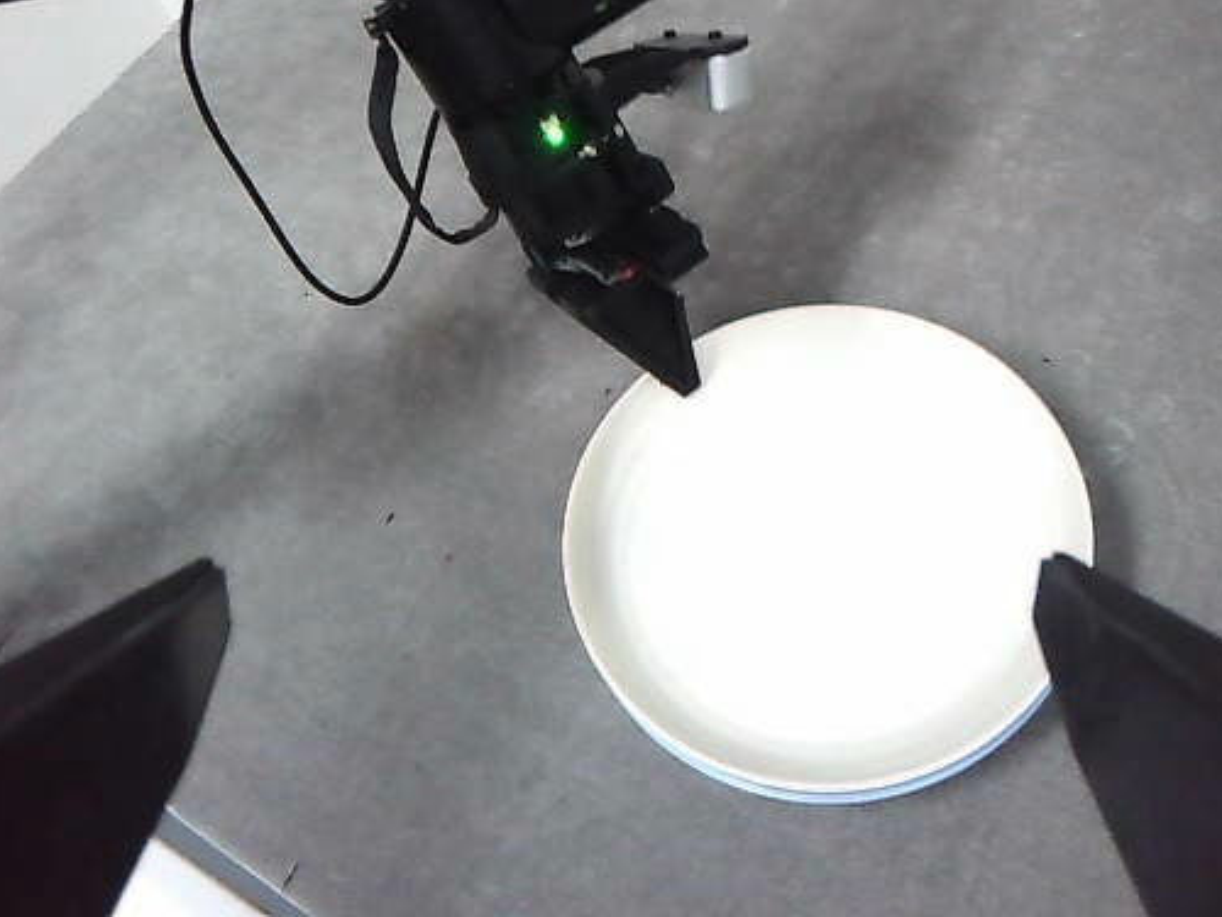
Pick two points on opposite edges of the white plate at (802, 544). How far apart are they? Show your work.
Actual size ≈ 20.7 cm
Edges: (744, 788), (899, 314)
Size in the image = sqrt((899 - 744)^2 + (788 - 314)^2) = 499 px
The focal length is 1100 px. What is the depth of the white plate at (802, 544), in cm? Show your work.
Depth = focal length * actual size / size in the image = 1100 * 20.7 / 499 = 45.6 cm
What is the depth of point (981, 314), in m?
0.51
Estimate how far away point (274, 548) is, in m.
0.54
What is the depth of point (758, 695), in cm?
42.9
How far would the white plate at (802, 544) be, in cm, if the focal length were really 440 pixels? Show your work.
Depth = focal length * actual size / size in the image = 440 * 20.7 / 499 = 18.3 cm
